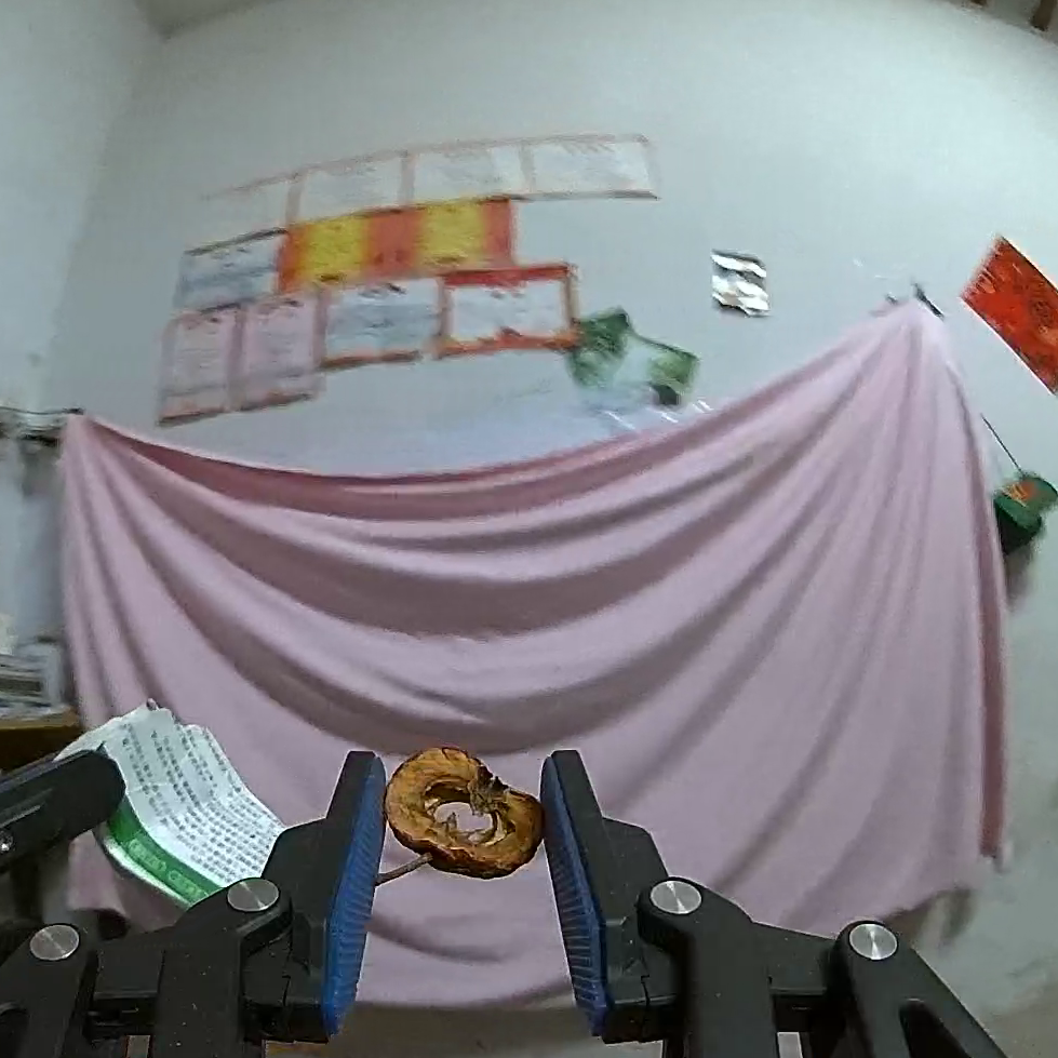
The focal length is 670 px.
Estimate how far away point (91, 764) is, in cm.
14.0
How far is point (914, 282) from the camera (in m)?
1.083
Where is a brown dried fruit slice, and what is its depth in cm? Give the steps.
Location: (438, 776)
Opposite edges: (395, 770), (525, 862)
Span in the image = √((525 - 395)² + (862 - 770)²) = 159 px
True span ≈ 2.8 cm
Distance = focal length · true span / span in the image = 670 · 2.8 / 159 = 11.8 cm
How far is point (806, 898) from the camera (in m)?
0.923
